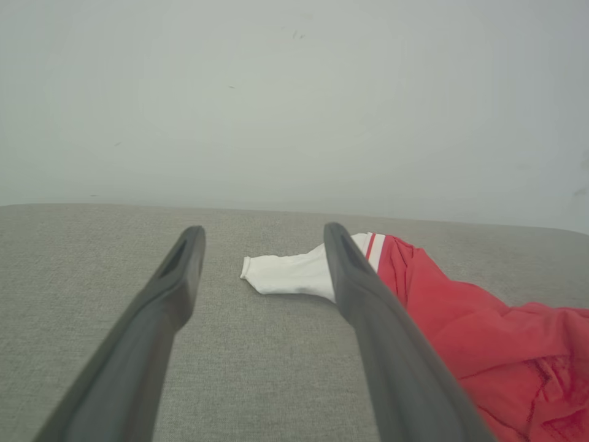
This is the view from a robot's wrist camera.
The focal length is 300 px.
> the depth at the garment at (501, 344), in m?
0.195m.
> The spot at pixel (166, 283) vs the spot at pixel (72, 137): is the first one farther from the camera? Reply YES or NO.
NO.
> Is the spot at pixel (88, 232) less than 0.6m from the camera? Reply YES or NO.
YES.
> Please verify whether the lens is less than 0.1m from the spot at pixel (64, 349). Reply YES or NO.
NO.
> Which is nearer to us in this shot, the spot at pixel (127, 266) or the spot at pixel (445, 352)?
The spot at pixel (445, 352).
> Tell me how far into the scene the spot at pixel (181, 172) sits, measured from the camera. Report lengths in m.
0.584m.
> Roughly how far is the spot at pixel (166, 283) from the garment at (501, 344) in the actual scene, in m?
0.211m.
